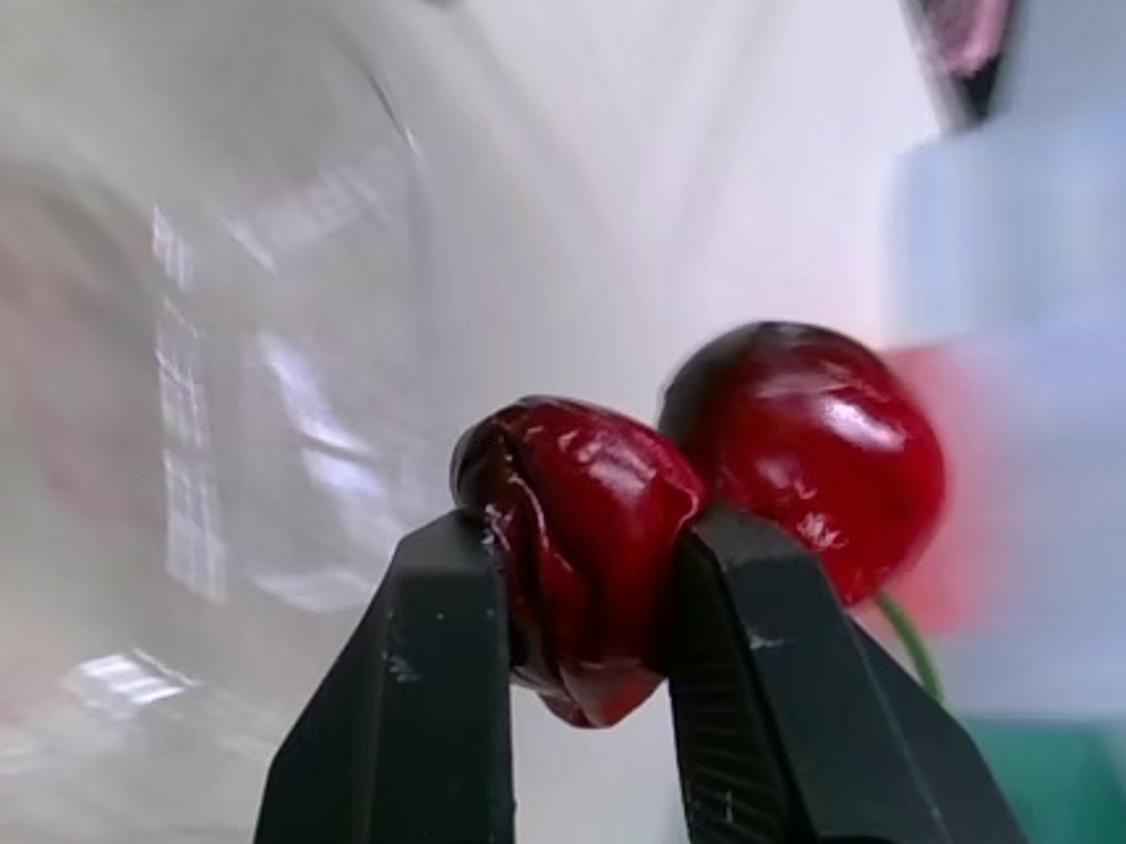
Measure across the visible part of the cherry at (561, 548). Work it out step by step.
Actual size: about 2.5 cm
Edge pixels: (527, 686), (596, 409)
Size in pixels = sqrt((596 - 527)^2 + (686 - 409)^2) = 285 px
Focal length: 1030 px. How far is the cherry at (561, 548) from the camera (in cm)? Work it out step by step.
Depth = focal length * actual size / size in pixels = 1030 * 2.5 / 285 = 9.0 cm
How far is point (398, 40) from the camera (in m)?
0.316
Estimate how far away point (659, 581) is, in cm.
8.6
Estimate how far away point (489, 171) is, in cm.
34.6
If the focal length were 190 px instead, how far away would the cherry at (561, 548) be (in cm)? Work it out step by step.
Depth = focal length * actual size / size in pixels = 190 * 2.5 / 285 = 1.7 cm
